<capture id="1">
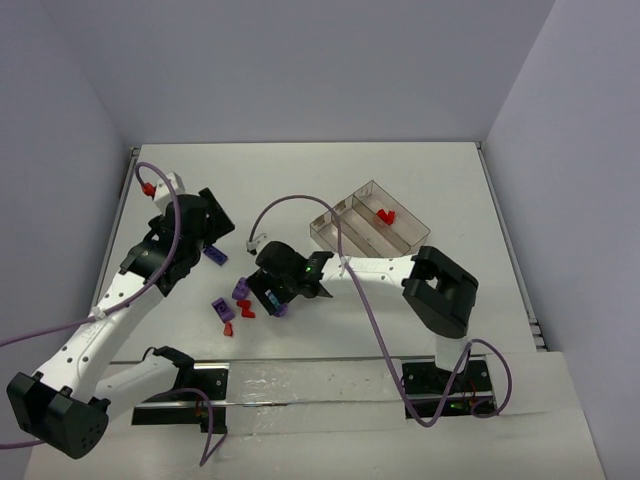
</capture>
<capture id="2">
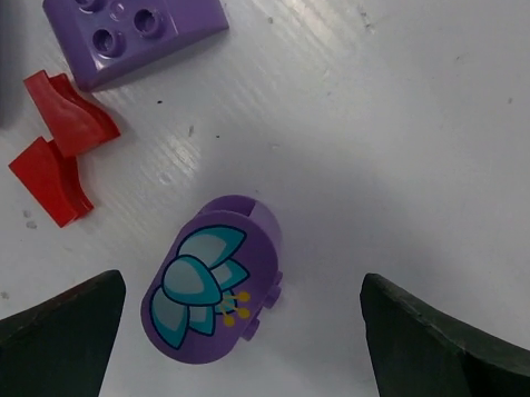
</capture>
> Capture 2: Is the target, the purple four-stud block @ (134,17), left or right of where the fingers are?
left
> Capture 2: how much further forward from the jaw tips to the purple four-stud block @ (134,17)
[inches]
about 2.5 inches
